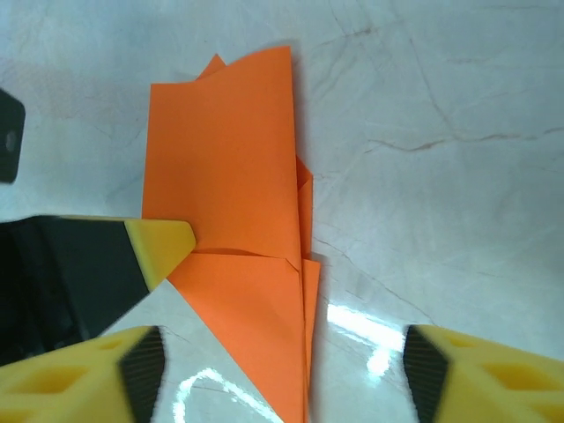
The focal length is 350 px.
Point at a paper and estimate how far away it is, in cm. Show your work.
Location: (224, 174)
Opposite edges: (217, 56), (240, 366)
Size in the image = sqrt((240 - 217)**2 + (366 - 56)**2) = 311 px
True size ~ 16.9 cm
Distance from the camera = focal length * true size / size in the image = 350 * 16.9 / 311 = 19.0 cm
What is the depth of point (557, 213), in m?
0.11
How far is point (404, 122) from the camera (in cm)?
13.6
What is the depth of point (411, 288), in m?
0.14
